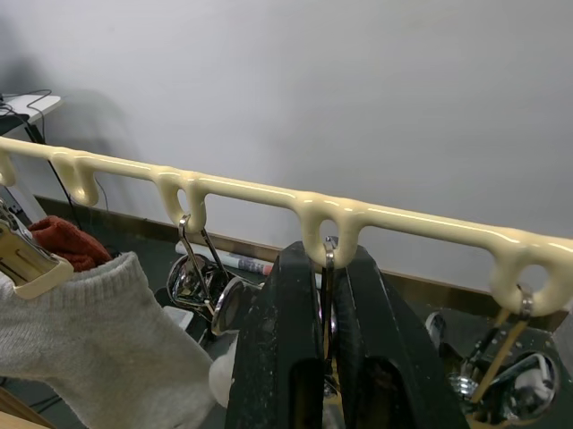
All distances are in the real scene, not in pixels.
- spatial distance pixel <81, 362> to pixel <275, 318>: 230 mm
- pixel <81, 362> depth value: 233 mm
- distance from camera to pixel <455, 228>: 74 mm
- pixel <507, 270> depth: 74 mm
